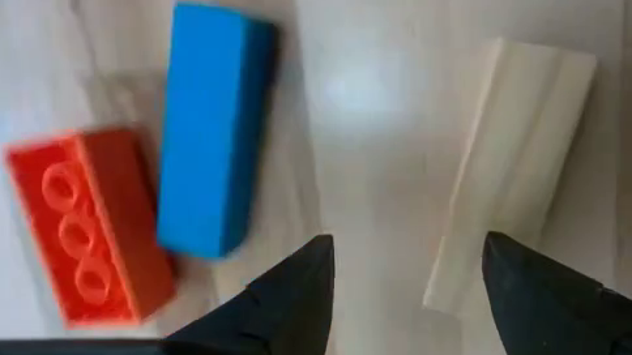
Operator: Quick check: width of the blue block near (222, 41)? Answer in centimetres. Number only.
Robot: 2.8
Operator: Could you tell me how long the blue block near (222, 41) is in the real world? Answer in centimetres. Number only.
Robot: 7.7
